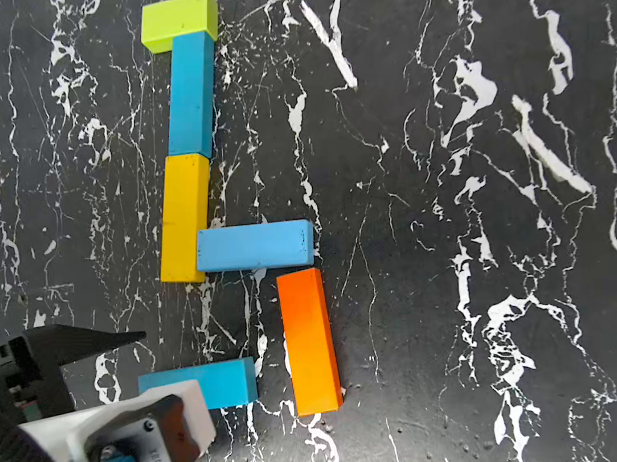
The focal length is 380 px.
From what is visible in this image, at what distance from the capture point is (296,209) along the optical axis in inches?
11.24

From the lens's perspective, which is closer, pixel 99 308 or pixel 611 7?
pixel 611 7

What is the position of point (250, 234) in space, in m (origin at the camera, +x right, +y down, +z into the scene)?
(-0.039, 0.004, 0.279)

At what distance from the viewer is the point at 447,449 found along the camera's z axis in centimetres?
22.1

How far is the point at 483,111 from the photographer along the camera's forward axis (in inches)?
9.68

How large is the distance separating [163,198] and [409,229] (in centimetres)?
20.1

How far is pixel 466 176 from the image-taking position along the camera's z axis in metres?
0.244

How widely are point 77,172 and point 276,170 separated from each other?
19.2 cm

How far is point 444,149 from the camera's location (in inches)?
9.92

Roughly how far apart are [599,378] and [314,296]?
0.583ft

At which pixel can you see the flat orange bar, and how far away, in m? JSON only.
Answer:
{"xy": [309, 341], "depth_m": 0.251}

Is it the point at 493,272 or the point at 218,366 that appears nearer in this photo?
the point at 493,272

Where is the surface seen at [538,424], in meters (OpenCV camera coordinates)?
(0.138, 0.108, 0.205)

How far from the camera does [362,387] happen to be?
0.811 feet

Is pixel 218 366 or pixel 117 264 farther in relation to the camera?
pixel 117 264

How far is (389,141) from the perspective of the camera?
266 millimetres

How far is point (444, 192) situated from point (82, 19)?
0.360 metres

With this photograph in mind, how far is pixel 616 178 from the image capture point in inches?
8.31
